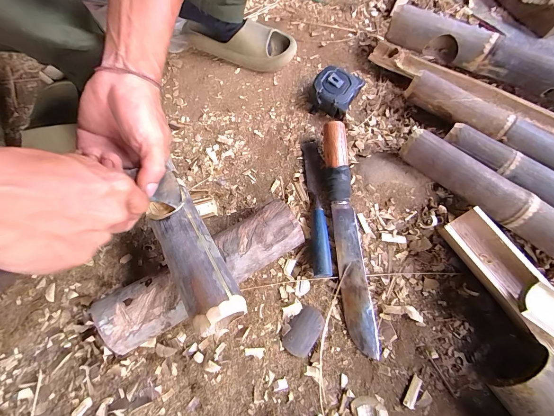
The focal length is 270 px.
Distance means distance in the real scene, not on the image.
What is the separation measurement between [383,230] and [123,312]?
0.369 metres

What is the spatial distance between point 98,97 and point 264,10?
1.765 ft

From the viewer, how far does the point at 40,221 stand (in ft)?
0.541

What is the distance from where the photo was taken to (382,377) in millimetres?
345

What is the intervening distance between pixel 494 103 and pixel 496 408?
460mm

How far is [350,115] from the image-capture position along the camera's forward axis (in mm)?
497

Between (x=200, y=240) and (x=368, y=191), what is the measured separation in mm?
269

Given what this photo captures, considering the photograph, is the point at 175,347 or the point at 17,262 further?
the point at 175,347

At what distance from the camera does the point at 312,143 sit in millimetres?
471

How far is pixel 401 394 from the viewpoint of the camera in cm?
33.4

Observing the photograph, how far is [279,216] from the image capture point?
0.368 meters

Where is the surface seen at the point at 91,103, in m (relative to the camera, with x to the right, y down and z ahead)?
(-0.170, -0.096, 0.246)

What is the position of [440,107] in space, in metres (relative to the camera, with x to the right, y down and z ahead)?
(0.274, -0.169, 0.449)

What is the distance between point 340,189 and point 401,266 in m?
0.145

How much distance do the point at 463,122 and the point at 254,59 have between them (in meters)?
0.387

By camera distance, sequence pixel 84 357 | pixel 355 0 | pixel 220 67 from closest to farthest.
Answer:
pixel 84 357
pixel 220 67
pixel 355 0

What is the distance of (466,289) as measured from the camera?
0.375 m

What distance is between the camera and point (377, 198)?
0.426 meters

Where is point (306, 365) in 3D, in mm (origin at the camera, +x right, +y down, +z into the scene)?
(38, 204, 348)

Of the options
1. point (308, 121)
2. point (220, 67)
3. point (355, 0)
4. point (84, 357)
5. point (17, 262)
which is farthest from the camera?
point (355, 0)

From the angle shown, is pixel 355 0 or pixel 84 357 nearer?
pixel 84 357

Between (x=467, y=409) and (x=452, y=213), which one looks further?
(x=452, y=213)

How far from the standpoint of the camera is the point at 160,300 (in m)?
0.324
